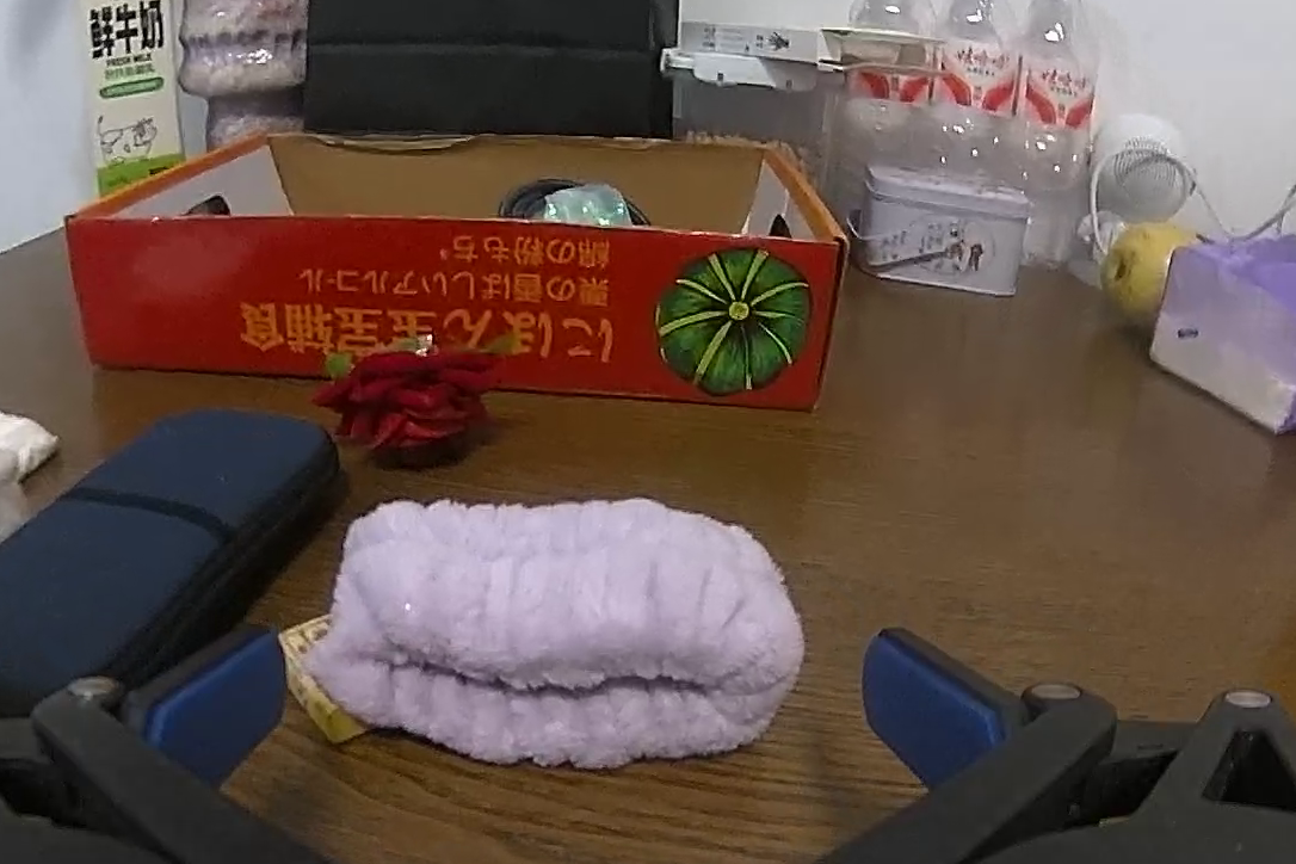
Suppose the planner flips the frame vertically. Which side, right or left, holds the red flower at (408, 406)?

Left.

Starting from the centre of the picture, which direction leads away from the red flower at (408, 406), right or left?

Right.

